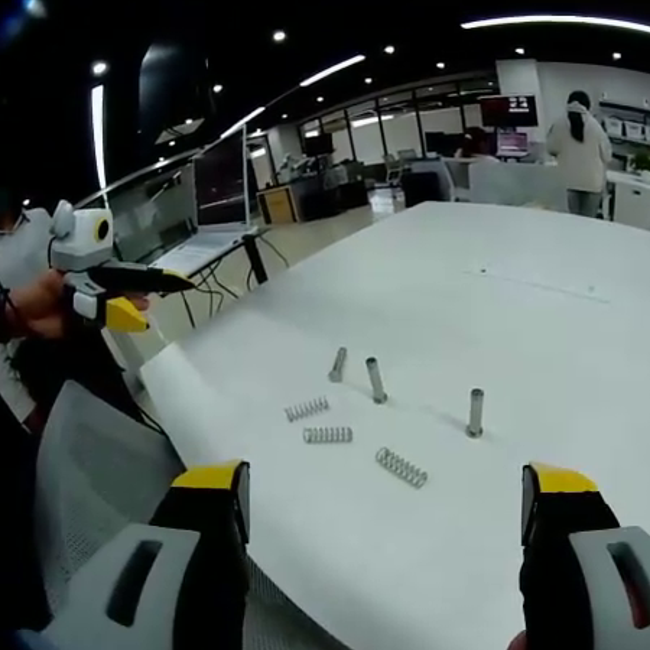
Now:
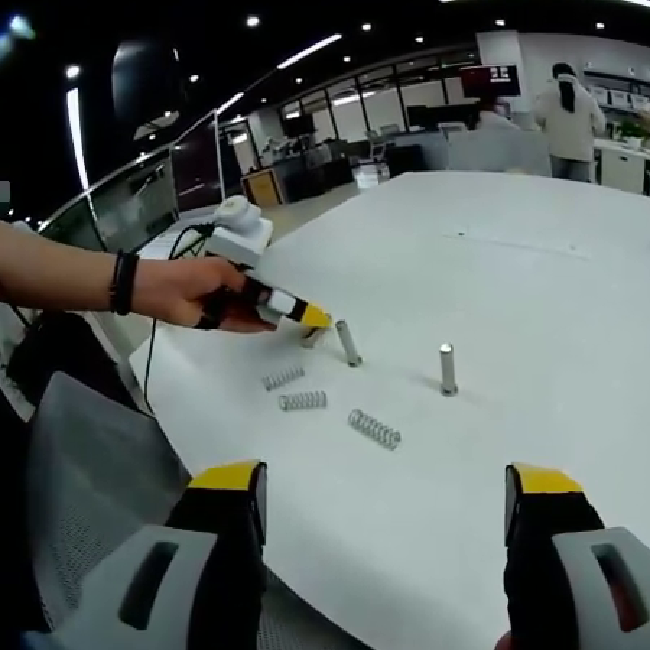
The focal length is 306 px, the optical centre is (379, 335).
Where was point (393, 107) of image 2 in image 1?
[411, 132]
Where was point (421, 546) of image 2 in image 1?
[445, 581]
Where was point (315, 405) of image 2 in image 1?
[341, 439]
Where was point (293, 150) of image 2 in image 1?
[311, 169]
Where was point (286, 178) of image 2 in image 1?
[302, 196]
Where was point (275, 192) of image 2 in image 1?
[290, 210]
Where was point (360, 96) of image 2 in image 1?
[379, 118]
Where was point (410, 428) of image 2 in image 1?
[437, 468]
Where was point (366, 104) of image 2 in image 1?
[384, 127]
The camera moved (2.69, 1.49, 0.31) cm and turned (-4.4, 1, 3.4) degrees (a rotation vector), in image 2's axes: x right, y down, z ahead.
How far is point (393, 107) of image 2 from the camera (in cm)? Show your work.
Match in image 1: (411, 132)
Lens distortion: too large to triangulate
Depth ≈ 460.1 cm
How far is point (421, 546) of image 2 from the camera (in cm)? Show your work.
Match in image 1: (445, 581)
Lens distortion: too large to triangulate
Depth ≈ 18.2 cm
